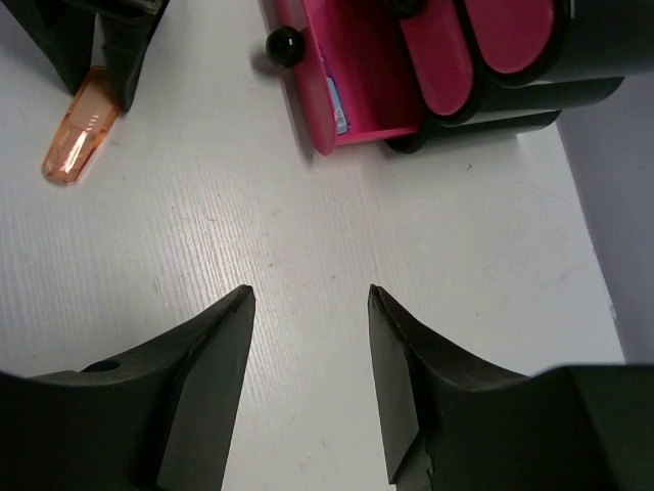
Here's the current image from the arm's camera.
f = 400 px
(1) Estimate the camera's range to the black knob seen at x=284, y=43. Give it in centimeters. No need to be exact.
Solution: 30 cm
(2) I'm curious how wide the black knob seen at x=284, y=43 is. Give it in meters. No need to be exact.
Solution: 0.03 m
